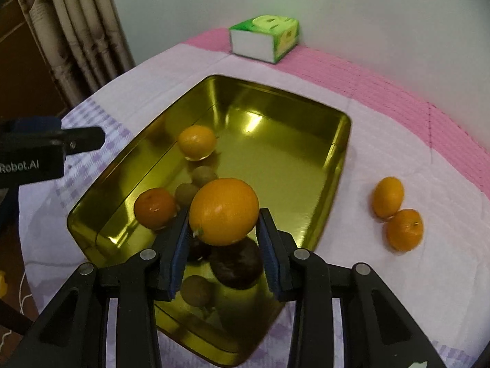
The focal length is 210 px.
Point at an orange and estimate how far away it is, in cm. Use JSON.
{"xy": [224, 212], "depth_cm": 9.5}
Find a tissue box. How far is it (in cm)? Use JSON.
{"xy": [266, 38], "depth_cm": 31.1}
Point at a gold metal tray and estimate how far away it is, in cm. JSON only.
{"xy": [283, 142], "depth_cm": 22.4}
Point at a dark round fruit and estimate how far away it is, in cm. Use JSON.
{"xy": [197, 290], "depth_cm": 12.3}
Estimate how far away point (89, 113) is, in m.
0.309
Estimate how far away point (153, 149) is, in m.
0.212
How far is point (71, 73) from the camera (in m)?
0.774
